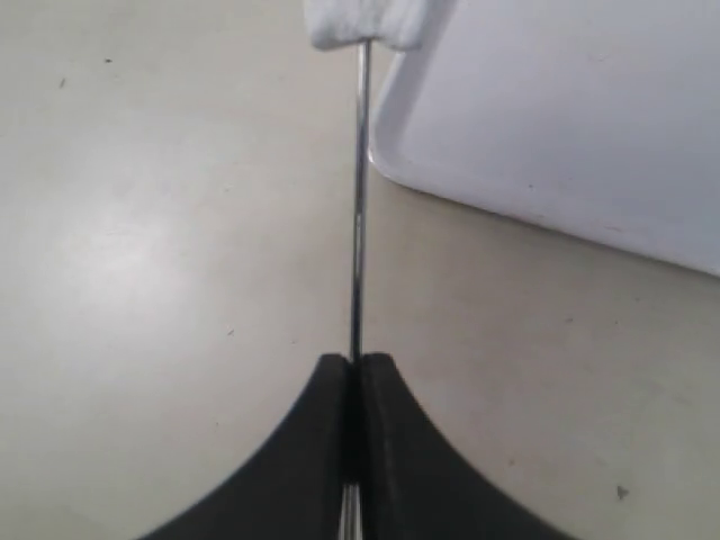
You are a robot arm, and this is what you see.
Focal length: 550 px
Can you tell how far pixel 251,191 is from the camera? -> 0.344 m.
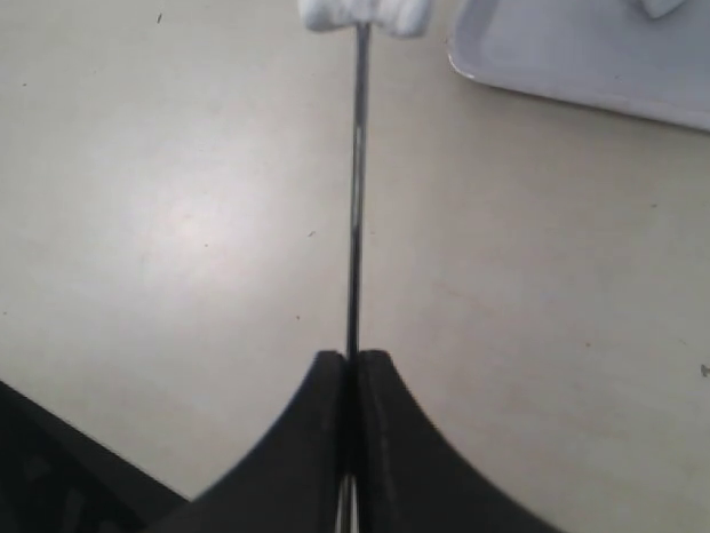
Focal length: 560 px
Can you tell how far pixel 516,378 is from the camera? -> 0.266 m.
